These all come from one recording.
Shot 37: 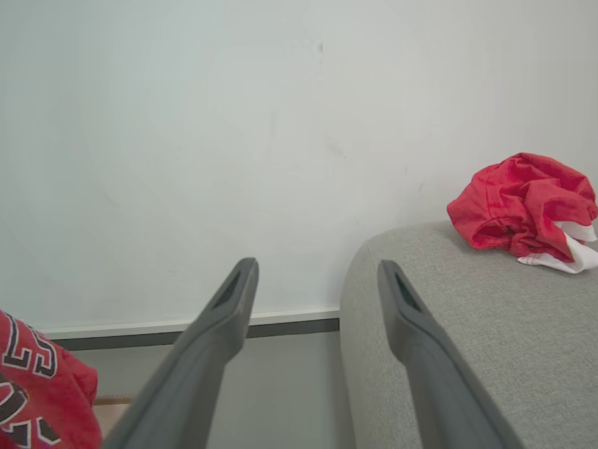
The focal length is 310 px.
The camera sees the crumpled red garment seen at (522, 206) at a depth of 315 mm.
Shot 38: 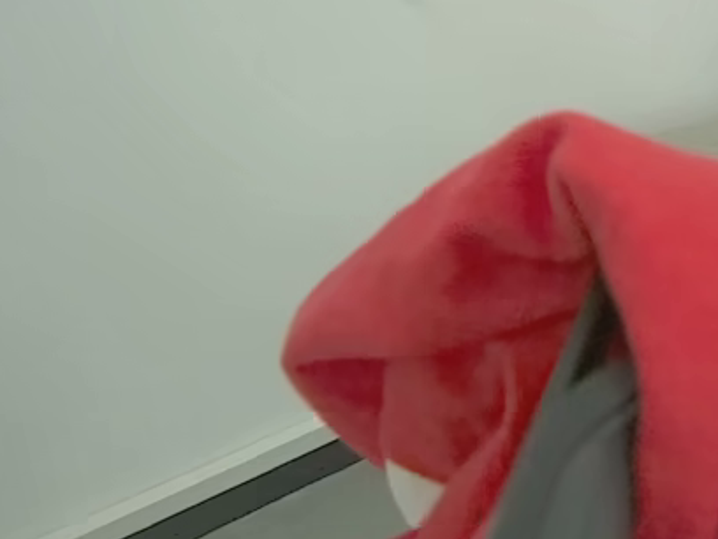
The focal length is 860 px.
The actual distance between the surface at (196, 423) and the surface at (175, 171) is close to 220 mm.
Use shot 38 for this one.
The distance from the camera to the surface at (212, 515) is 818 mm.
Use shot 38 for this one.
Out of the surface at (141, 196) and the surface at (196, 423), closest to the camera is the surface at (141, 196).
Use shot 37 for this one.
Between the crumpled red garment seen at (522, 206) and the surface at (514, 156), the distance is 93 mm.
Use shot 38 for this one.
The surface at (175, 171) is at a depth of 655 mm.
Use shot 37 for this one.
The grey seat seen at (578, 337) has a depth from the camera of 220 mm.
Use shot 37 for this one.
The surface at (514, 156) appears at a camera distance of 372 mm.
